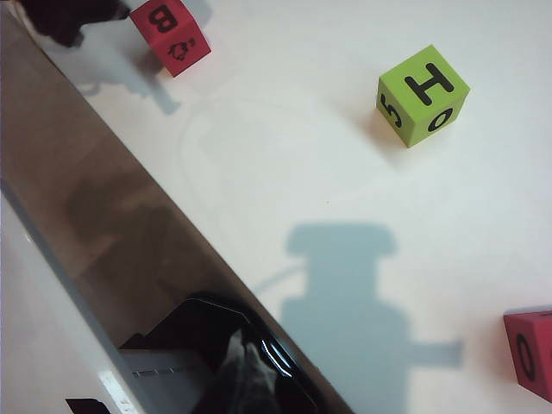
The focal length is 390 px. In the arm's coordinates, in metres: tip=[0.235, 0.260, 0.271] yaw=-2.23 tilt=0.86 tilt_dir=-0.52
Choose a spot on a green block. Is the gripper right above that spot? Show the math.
Green block: pixel (423, 92)
Where the gripper would land: (321, 337)
Gap right in the image: about 0.087 m
Gap up in the image: about 0.186 m
Image right, in the arm's axes = (cos(yaw), sin(yaw)) = (cos(-2.23), sin(-2.23)) = (-0.612, -0.790)
Image up, in the arm's axes = (-sin(yaw), cos(yaw)) = (0.790, -0.612)
Move = gap right * image right + gap up * image up = 0.087 * (-0.612, -0.790) + 0.186 * (0.790, -0.612) = (0.094, -0.183) m
Target = tip + move = (0.235, 0.260) + (0.094, -0.183) = (0.329, 0.077) m
Distance to move = sqrt(0.094^2 + (-0.183)^2) = 0.206 m
Lined up (within 0.02 m)? 0.206 >= 0.02, so no
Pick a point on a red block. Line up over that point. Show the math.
Red block: pixel (166, 23)
Where the gripper would land: (321, 337)
Gap right in the image: about -0.140 m
Gap up in the image: about 0.281 m
Image right, in the arm's axes = (cos(yaw), sin(yaw)) = (cos(-2.23), sin(-2.23)) = (-0.612, -0.790)
Image up, in the arm's axes = (-sin(yaw), cos(yaw)) = (0.790, -0.612)
Move = gap right * image right + gap up * image up = -0.140 * (-0.612, -0.790) + 0.281 * (0.790, -0.612) = (0.308, -0.061) m
Target = tip + move = (0.235, 0.260) + (0.308, -0.061) = (0.543, 0.199) m
Distance to move = sqrt(0.308^2 + (-0.061)^2) = 0.314 m
Lined up before moving (within 0.02 m)? 0.314 >= 0.02, so no
